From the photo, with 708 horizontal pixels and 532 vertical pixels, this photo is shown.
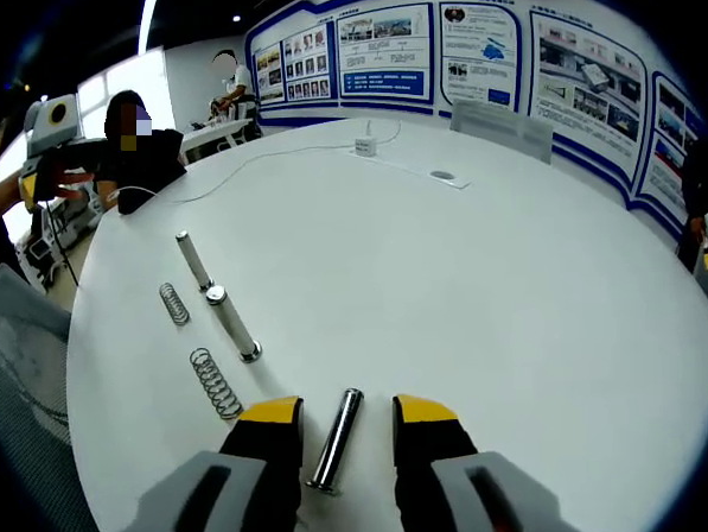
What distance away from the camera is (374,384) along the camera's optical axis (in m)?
0.133

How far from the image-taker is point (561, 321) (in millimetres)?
155

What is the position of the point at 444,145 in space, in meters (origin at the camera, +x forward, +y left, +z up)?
(0.592, -0.244, 0.329)

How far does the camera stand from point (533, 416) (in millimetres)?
103

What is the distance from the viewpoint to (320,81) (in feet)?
8.107

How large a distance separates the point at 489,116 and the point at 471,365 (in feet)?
3.198

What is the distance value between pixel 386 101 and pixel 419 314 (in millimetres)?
2579

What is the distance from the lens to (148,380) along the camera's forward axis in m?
0.124

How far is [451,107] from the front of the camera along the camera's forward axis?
1.701 m

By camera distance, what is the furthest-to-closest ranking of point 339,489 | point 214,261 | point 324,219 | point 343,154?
point 343,154
point 324,219
point 214,261
point 339,489

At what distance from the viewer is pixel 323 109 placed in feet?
9.010

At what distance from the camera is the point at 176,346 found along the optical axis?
0.150 metres

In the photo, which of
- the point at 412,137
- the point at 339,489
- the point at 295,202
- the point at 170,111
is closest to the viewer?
the point at 339,489

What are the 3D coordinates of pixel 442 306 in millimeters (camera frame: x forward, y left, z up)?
(176, -66, -30)

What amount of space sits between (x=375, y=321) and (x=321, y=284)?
0.055 m

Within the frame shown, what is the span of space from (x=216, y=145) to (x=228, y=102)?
0.544 metres

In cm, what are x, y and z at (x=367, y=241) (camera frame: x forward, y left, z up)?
(24.2, -1.3, 2.4)

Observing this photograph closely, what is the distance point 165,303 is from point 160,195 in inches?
17.06

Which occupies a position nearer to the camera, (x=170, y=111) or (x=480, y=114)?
(x=480, y=114)

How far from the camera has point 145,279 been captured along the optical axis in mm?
212

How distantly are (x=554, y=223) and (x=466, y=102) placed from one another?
759 mm

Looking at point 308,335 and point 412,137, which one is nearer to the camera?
point 308,335

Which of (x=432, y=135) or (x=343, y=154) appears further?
(x=432, y=135)
